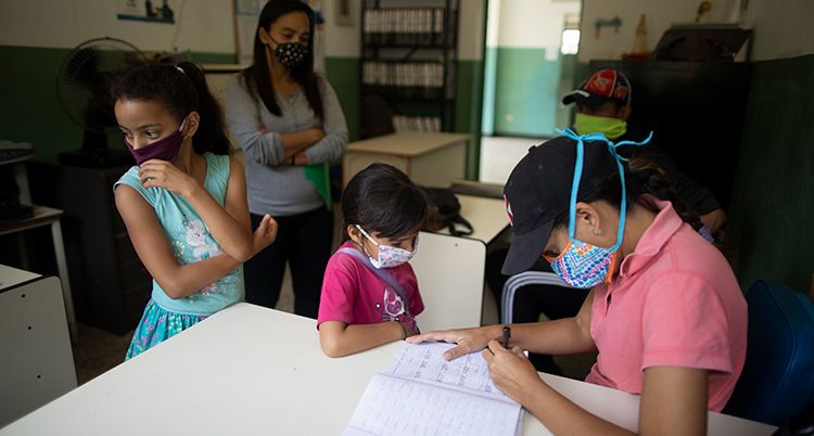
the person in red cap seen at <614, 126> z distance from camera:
6.8 feet
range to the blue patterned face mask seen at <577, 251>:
3.3 feet
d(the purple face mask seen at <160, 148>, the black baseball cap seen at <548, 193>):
2.6 feet
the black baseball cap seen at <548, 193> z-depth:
3.1 feet
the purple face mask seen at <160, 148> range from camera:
4.1 feet
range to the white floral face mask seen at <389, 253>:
4.2 feet
